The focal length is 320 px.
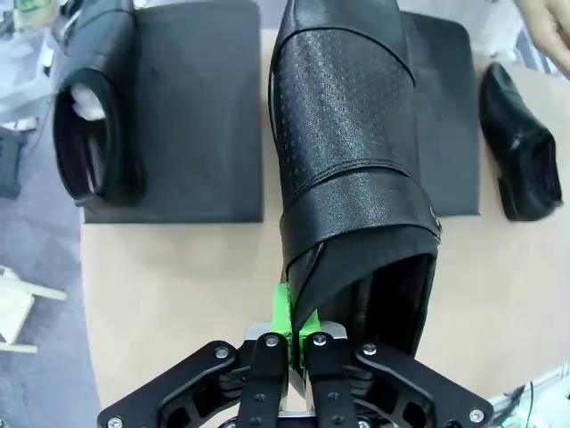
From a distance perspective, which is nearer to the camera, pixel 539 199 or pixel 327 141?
pixel 327 141

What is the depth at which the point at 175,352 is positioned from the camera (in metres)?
0.382

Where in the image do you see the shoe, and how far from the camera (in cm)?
(347, 152), 11.6 cm

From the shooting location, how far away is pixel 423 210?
11.1 cm

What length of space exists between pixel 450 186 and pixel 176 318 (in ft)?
1.252

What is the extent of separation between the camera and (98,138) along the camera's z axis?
288mm

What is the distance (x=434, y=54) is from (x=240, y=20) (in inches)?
9.13

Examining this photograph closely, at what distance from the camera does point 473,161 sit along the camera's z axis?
0.352 m

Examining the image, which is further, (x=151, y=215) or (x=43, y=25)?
(x=43, y=25)

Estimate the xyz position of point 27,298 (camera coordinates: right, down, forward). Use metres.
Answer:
(-1.083, 0.339, 1.013)

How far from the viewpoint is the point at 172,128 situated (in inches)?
12.71

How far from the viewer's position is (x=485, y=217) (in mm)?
426

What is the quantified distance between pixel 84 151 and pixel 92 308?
8.87 inches

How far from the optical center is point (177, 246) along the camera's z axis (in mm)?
396

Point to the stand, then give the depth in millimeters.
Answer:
(197,107), 321 millimeters

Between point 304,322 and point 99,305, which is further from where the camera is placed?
point 99,305

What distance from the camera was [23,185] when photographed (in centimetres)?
121.8

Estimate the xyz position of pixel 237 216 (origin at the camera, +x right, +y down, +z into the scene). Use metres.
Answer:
(-0.050, -0.002, 0.342)

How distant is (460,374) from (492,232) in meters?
0.225
